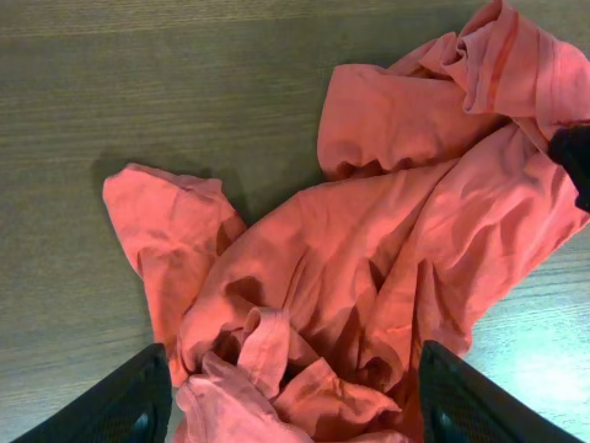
Pixel <530, 310> lies at roughly 36.6 cm from the camera.
The segment joining pixel <352, 310> and pixel <302, 127> has a length of 15.9 cm.
Relative to the camera, pixel <75, 39> sits at a depth of 32.3 cm.
The estimated depth of pixel <325, 331> from the camera is 31.4 cm.
The depth of pixel <302, 127> is 34.3 cm.
The camera is separated from pixel <26, 346> by 31.9 cm.
